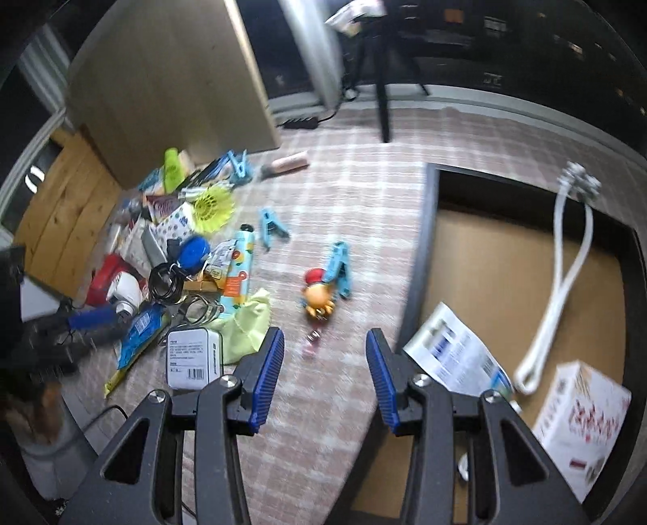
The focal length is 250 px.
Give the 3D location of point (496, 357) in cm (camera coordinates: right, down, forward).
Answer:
(14.4, 7.3, 15.9)

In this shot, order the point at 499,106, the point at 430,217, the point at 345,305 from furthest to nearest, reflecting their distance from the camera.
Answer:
the point at 499,106 > the point at 345,305 > the point at 430,217

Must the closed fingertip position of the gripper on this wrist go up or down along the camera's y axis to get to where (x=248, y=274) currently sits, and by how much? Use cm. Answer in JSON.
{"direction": "up", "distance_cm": 3.0}

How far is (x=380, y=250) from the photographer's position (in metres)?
0.24

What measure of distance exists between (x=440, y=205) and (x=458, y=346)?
0.483ft

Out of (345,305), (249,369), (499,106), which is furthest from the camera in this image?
(499,106)

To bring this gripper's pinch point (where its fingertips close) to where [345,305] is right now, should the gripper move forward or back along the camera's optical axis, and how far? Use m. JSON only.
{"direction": "forward", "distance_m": 0.094}

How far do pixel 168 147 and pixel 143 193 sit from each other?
0.10 meters

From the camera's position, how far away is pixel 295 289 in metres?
0.24

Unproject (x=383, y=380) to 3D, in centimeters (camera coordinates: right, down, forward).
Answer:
(2.2, 4.0, 8.0)

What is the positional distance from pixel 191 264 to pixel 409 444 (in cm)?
30.3

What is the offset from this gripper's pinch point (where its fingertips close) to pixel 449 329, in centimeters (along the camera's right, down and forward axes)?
(8.8, 0.6, 2.6)

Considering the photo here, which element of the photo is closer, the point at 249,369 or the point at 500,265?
the point at 249,369

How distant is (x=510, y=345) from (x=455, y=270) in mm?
86

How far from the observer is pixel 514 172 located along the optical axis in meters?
0.23

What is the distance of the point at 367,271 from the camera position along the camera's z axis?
231mm

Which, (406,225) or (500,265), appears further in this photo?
(406,225)

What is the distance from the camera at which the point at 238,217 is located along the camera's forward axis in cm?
31.4

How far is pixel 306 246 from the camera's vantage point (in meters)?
0.26

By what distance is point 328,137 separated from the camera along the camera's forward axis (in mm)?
340

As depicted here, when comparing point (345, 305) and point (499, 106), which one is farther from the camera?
point (499, 106)

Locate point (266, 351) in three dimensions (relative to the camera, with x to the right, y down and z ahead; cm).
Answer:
(-2.2, 3.3, 9.5)

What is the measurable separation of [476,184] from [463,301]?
0.373ft

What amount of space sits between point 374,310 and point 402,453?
12.8cm

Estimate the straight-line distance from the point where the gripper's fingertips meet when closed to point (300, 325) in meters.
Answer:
0.10

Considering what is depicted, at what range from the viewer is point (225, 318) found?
242 mm

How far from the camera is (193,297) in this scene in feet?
0.87
